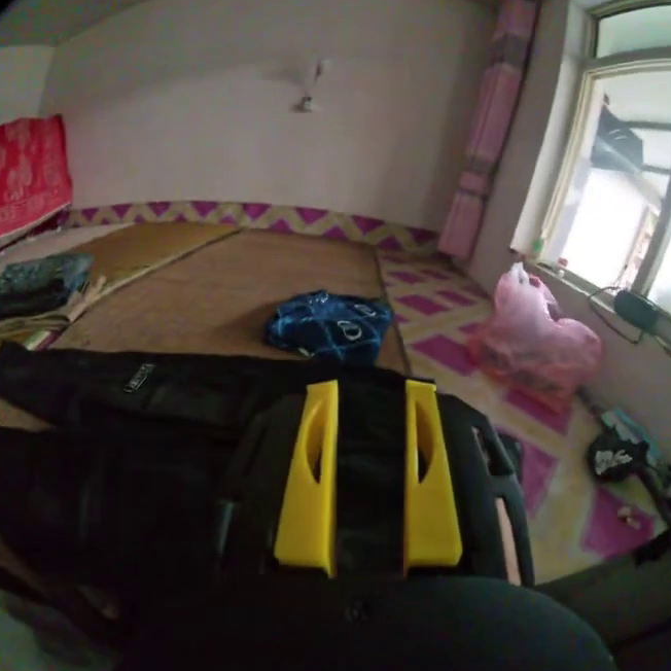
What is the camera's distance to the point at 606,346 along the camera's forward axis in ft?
2.434

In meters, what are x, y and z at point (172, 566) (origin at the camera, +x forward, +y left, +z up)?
(0.276, 0.228, -0.286)

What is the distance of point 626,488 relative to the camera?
17.15 inches

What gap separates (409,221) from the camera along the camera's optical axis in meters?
2.222

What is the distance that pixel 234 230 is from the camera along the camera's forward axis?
2.032 m

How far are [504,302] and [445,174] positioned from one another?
5.678 ft

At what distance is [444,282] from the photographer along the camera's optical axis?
1.650 m

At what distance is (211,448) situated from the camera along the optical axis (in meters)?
0.439

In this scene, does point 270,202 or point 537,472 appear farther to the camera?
point 270,202

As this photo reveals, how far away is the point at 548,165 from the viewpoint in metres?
1.262

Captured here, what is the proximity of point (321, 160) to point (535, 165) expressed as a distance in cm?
146.6

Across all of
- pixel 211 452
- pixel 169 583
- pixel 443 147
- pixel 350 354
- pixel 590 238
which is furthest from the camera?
pixel 443 147

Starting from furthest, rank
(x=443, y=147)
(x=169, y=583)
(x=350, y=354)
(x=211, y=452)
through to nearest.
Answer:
(x=443, y=147) → (x=350, y=354) → (x=211, y=452) → (x=169, y=583)

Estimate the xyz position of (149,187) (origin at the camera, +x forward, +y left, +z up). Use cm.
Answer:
(212.5, 159.6, 130.5)

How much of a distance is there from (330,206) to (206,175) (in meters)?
1.042

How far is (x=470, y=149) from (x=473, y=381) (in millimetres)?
1772

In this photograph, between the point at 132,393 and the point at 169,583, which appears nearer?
the point at 169,583

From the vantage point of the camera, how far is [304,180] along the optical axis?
6.994ft

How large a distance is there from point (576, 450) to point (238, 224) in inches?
99.23

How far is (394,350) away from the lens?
0.837m

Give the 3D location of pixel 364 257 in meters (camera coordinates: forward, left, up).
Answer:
(1.805, -0.174, 0.485)

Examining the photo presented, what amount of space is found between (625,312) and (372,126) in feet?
6.690

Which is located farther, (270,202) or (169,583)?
(270,202)
